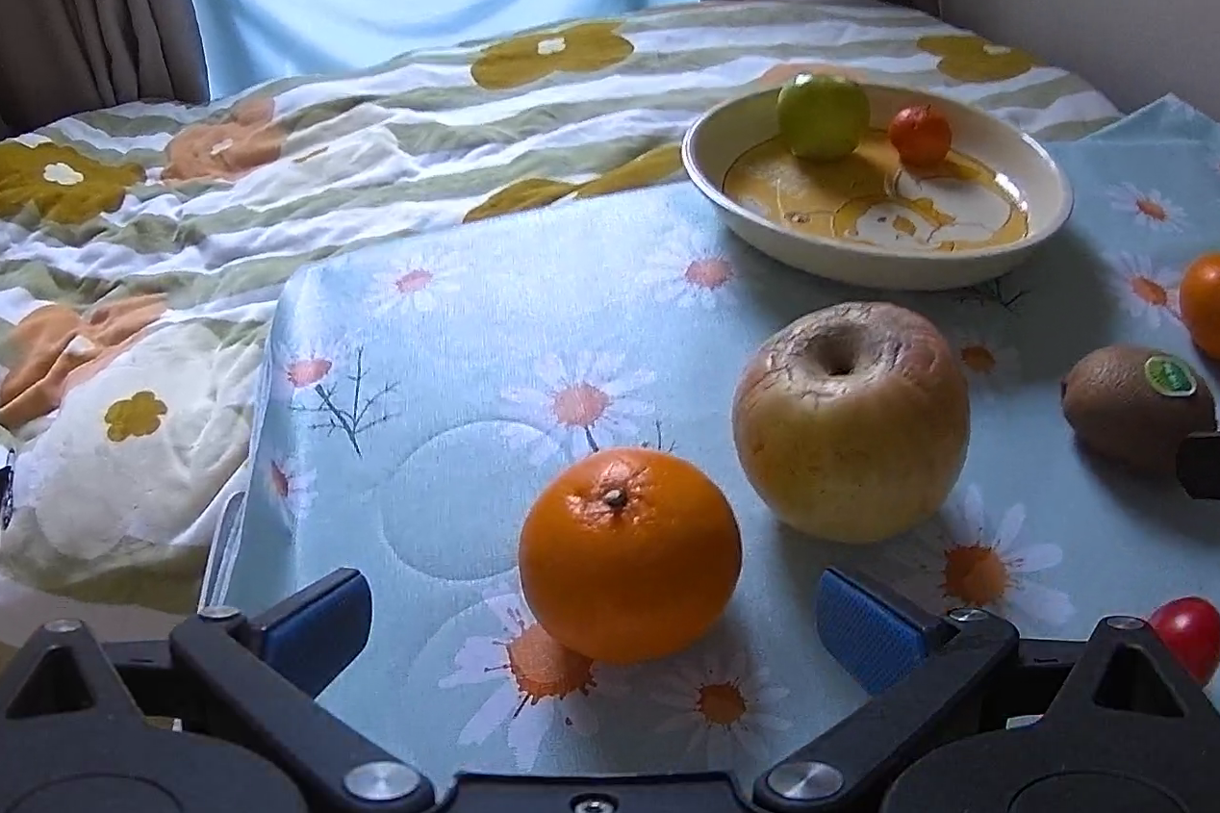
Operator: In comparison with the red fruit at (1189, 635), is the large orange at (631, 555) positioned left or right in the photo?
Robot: left
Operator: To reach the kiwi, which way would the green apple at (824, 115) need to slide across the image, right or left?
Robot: right
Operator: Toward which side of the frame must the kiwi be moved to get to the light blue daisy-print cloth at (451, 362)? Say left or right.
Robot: left
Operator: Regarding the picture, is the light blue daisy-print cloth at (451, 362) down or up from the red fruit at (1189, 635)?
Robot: up
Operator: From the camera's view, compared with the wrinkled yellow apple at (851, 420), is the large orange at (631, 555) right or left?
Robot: left
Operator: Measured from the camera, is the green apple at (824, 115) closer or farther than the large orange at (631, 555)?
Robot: farther
